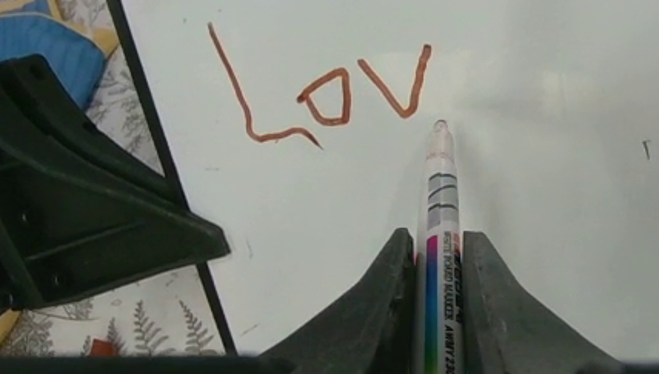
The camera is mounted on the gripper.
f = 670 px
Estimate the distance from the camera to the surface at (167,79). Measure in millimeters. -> 271 mm
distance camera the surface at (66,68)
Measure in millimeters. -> 526 mm
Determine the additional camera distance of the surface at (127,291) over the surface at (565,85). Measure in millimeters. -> 228 mm
